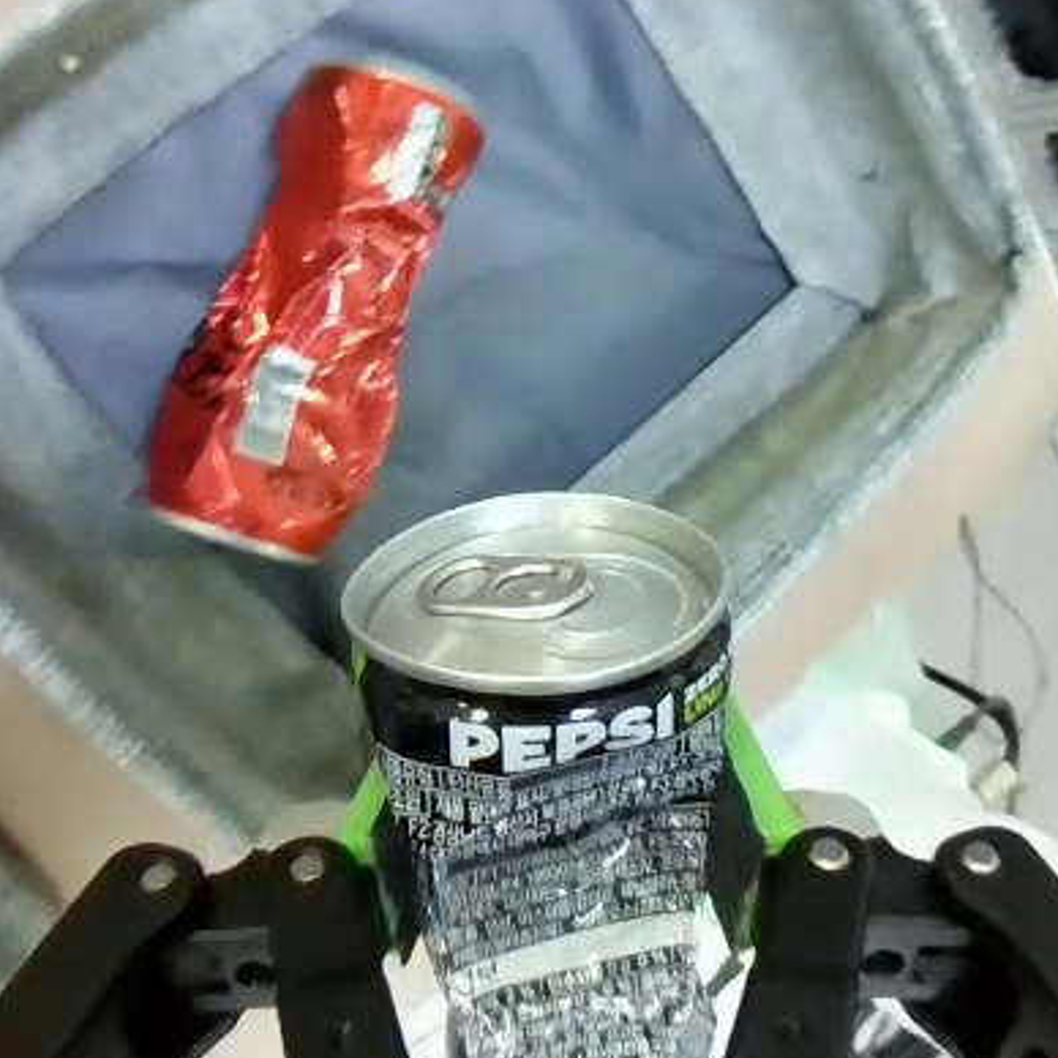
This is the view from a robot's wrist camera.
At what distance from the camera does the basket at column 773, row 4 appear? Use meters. About 0.292 meters
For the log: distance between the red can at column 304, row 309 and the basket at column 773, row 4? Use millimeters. About 188 millimeters
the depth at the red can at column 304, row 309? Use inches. About 9.2 inches
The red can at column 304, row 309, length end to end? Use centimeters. About 12.0 centimeters
